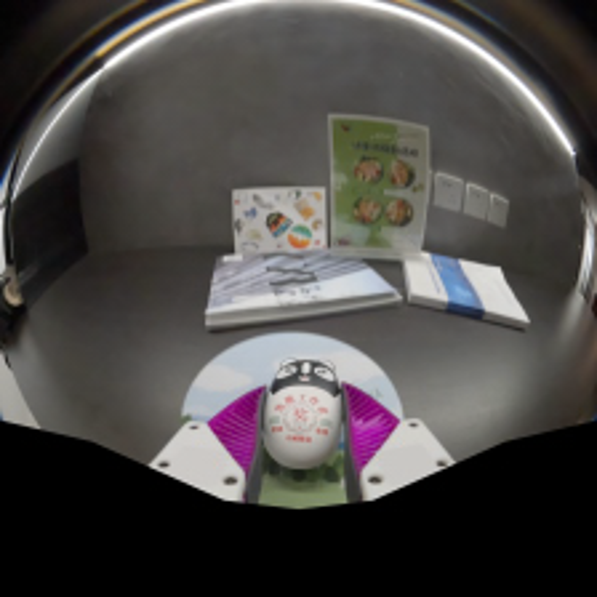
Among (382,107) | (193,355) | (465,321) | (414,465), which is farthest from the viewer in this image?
(382,107)

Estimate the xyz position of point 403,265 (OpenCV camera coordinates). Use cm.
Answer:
(22.6, -7.0, 46.4)

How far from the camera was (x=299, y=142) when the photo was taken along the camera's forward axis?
442 millimetres

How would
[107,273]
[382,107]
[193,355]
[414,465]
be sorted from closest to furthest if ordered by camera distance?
[414,465], [193,355], [382,107], [107,273]

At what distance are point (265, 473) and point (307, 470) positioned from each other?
35mm

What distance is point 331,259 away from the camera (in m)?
0.480

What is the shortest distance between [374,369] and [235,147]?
535mm

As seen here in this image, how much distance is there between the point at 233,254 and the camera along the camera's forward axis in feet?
1.745

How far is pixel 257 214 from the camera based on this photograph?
0.493 m

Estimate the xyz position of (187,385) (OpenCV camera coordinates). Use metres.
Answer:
(-0.124, 0.098, 0.226)

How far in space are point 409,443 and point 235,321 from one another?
0.271m

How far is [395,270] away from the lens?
0.471 m

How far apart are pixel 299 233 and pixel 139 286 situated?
1.238ft

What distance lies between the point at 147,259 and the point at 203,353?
426 mm

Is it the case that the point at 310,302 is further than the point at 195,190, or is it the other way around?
the point at 195,190

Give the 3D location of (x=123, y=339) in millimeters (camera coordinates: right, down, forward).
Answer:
(-267, 64, 276)

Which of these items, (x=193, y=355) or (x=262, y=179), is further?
(x=262, y=179)

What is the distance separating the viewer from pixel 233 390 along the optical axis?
8.75 inches

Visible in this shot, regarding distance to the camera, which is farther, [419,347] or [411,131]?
[411,131]

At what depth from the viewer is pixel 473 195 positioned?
0.444m

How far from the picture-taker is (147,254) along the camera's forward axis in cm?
56.5

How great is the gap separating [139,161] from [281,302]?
598 millimetres

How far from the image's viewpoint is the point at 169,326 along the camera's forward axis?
1.021 feet
